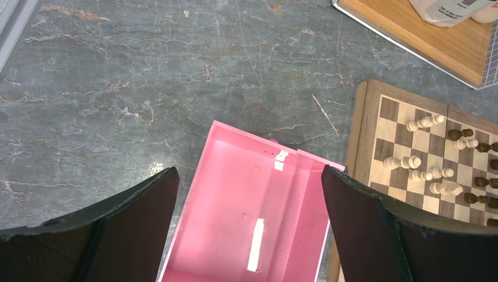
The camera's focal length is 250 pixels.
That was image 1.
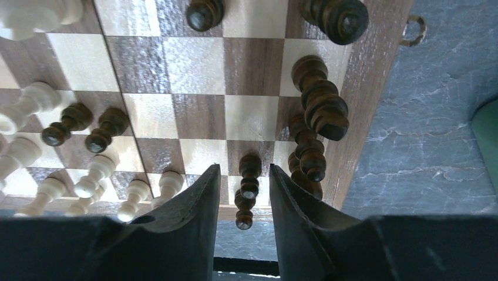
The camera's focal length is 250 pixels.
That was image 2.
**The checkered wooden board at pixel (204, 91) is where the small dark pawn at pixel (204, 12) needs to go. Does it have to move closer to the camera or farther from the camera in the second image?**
Farther.

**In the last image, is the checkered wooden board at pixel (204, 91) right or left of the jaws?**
Left.

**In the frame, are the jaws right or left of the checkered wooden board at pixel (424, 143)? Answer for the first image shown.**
Left.

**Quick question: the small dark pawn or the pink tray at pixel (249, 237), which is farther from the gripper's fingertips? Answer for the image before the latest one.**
The small dark pawn.

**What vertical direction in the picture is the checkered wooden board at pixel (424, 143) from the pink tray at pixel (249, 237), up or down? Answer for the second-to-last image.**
Up.

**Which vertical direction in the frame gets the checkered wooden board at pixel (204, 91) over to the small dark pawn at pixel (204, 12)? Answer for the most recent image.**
Up.

